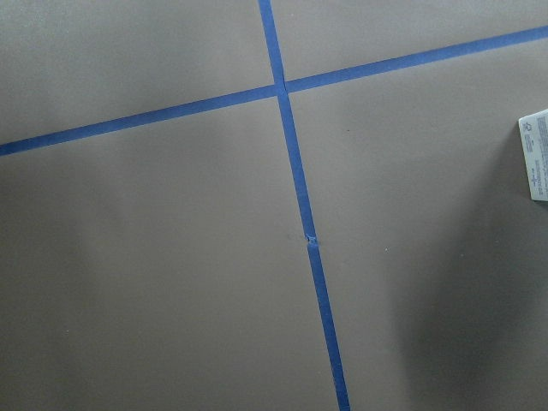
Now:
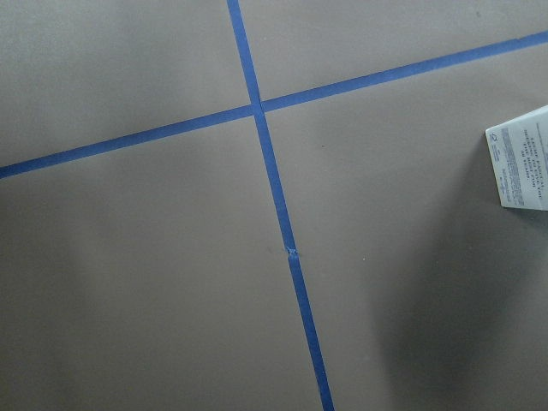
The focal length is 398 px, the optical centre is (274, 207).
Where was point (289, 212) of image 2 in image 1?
[310, 199]
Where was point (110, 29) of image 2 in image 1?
[128, 0]
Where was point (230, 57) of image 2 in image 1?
[254, 34]
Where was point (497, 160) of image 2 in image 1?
[529, 151]
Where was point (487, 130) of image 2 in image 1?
[520, 119]
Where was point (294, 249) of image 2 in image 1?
[314, 237]
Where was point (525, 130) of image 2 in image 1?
out of view
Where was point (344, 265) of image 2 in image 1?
[365, 254]
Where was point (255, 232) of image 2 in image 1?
[274, 218]
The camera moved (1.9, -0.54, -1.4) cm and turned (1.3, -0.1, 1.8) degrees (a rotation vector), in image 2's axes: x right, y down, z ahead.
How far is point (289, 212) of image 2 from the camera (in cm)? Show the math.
In image 1: (310, 199)
Lens distortion: small
Without the rotation = (310, 199) rotated by (-1.3, 0.1, -1.8) degrees = (311, 207)
Parallax in x = 311 - 289 = 22 px
Pixels from centre = 311 - 274 = 37 px
Depth = (focal length · move right - pixels from centre · move ahead) / parallax = (398 · 1.9 - 37 · (-1.4)) / 22 = (756.2 - (-51.8)) / 22 = 808 / 22 = 36.7 cm
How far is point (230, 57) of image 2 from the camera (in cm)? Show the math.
In image 1: (254, 34)
Lens distortion: small
Without the rotation = (254, 34) rotated by (-1.3, 0.1, -1.8) degrees = (250, 45)
Parallax in x = 250 - 230 = 20 px
Pixels from centre = 250 - 274 = -24 px
Depth = (focal length · move right - pixels from centre · move ahead) / parallax = (398 · 1.9 - (-24) · (-1.4)) / 20 = (756.2 - 33.6) / 20 = 722.6 / 20 = 36.1 cm
